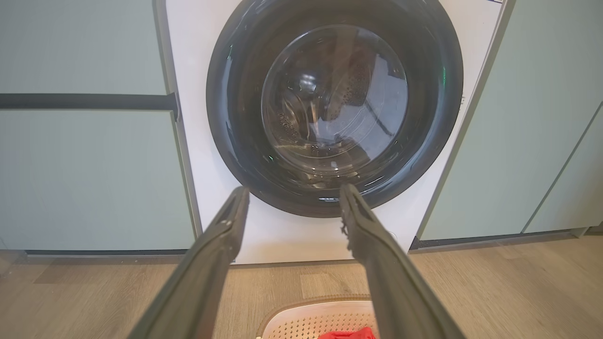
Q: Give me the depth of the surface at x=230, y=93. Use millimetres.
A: 406 mm
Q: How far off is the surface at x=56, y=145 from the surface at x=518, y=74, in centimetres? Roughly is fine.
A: 100 cm
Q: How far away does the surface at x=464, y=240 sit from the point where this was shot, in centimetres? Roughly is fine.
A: 75 cm
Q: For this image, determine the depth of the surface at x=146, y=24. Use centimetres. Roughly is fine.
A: 37 cm
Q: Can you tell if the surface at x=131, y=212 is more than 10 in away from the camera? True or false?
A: True
